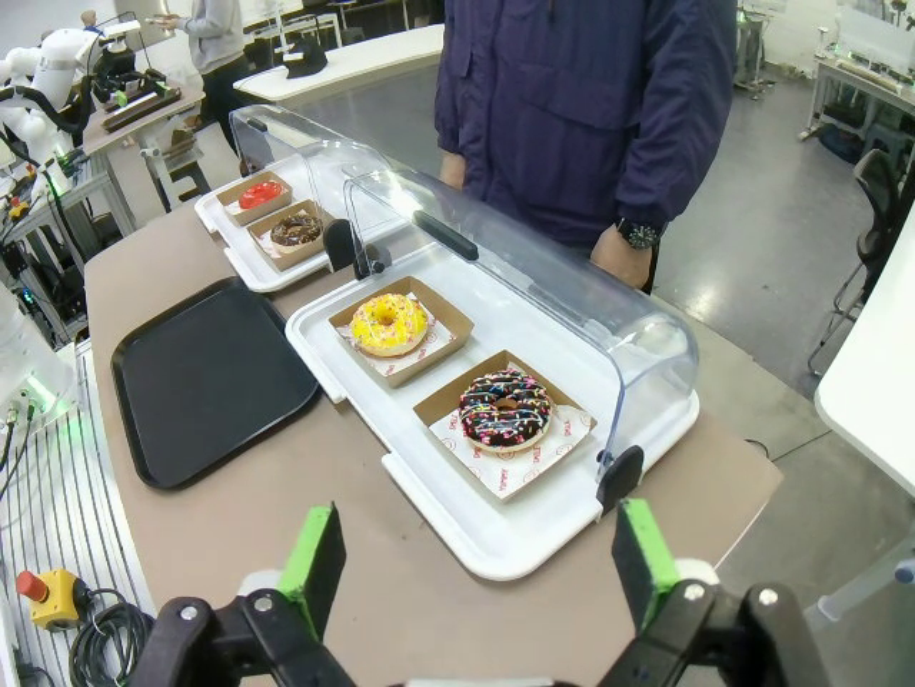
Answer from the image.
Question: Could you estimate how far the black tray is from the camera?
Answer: It's about 64 cm away.

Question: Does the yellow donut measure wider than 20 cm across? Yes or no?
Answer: no

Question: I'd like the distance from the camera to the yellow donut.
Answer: Somewhere near 64 cm.

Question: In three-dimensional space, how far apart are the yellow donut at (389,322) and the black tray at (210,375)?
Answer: Estimated: 26 cm.

